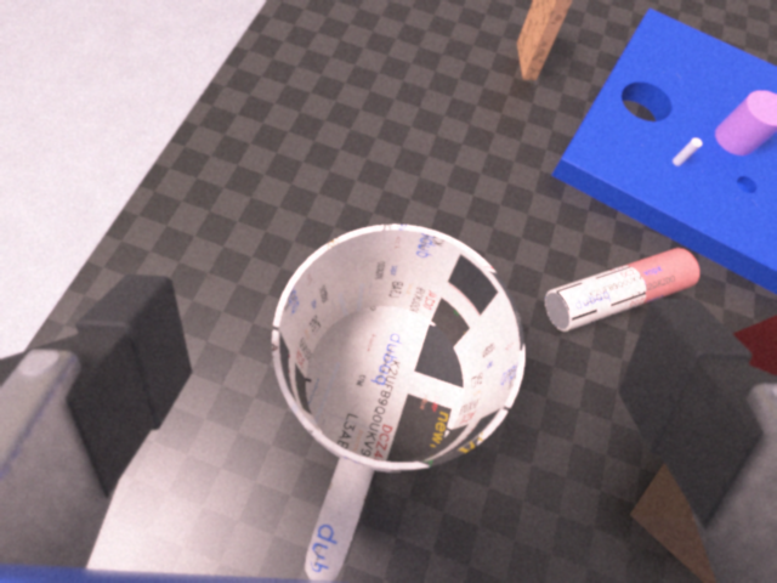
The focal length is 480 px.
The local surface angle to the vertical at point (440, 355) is 90 degrees.
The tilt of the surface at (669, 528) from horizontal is 90 degrees.
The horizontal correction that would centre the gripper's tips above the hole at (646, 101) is 209 millimeters.
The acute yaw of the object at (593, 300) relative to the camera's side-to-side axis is 20 degrees.
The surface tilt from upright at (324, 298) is 3 degrees.
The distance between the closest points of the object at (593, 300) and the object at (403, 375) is 45 millimeters.
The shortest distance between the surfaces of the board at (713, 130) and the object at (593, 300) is 15 millimeters.
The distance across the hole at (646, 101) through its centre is 27 millimeters.
